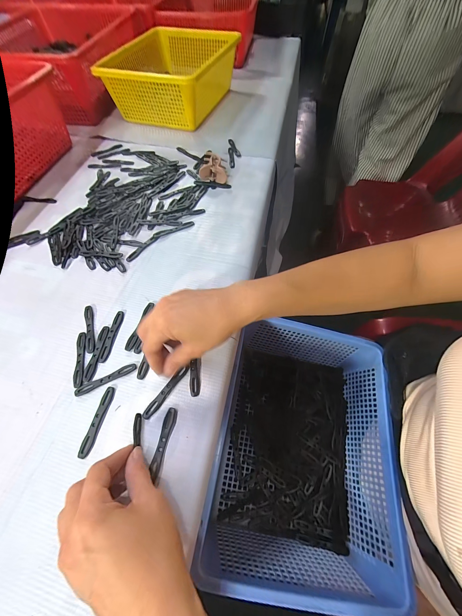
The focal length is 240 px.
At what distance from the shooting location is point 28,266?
36.3 cm

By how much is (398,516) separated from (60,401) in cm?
41.1

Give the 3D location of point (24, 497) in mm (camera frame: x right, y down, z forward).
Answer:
(-194, 178, 227)

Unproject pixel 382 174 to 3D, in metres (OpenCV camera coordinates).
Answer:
(0.672, -0.594, 1.073)

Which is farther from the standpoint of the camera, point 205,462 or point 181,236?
point 181,236

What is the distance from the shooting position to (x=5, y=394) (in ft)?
0.898

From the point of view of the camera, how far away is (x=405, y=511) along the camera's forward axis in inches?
10.91

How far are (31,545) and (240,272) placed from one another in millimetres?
348

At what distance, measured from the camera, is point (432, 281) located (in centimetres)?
25.0

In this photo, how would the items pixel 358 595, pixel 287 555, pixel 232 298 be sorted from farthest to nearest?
pixel 287 555 → pixel 358 595 → pixel 232 298

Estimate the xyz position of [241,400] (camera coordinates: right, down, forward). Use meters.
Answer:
(0.017, 0.155, 0.406)

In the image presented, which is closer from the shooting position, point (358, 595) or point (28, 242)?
point (358, 595)

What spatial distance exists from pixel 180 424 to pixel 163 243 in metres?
0.263

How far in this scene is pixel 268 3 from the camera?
2.838ft

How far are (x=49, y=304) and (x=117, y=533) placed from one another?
286 mm

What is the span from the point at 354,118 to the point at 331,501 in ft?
4.350

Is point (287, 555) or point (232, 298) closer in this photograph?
point (232, 298)

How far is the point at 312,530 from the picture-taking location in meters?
0.331

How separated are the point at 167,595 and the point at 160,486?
0.286 ft

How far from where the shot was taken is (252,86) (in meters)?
0.677

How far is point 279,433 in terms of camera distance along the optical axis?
38.7 cm

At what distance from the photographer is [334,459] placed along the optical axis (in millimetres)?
367

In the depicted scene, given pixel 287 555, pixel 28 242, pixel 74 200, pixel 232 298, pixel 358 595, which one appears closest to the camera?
pixel 232 298
